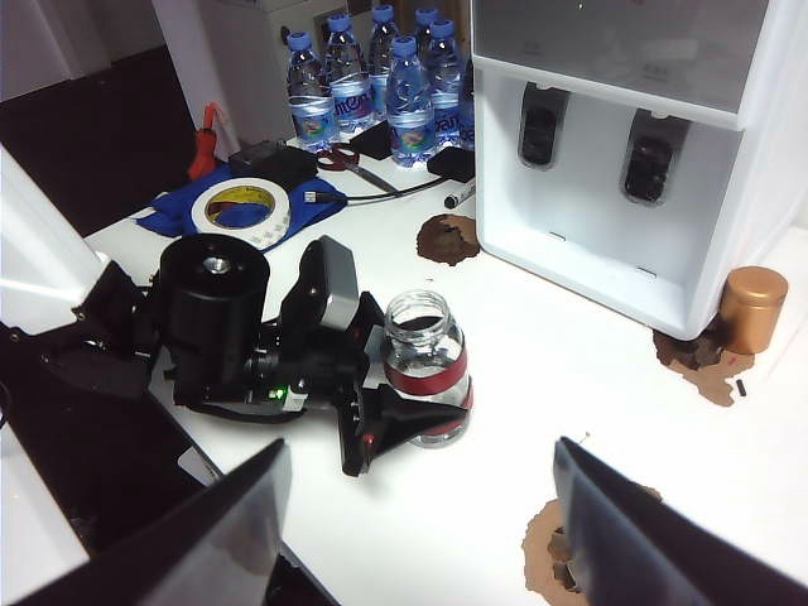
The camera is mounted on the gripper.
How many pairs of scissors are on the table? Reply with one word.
One
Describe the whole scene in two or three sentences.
A black robot arm is reaching for a clear glass jar on a white table with several brown stains. Behind it are plastic water bottles, a roll of tape on a blue cloth, scissors and a cable. A white dispenser-like machine with two dark outlets stands on the right, next to a small copper-coloured container.
How far off is the bottle at <427, 370> from the hand's fingertips, in cm?
31.2
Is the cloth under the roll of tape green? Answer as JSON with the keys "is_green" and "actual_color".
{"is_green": false, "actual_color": "blue"}
